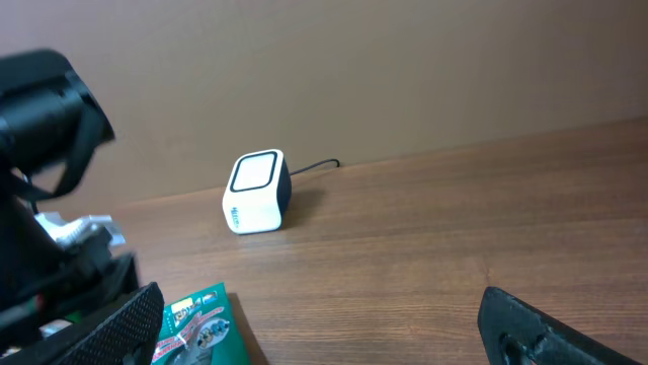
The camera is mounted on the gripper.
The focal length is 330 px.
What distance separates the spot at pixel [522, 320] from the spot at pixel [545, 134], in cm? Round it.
59 centimetres
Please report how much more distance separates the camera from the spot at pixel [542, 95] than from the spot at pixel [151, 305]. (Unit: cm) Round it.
44 centimetres
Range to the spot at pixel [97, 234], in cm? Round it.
24 centimetres
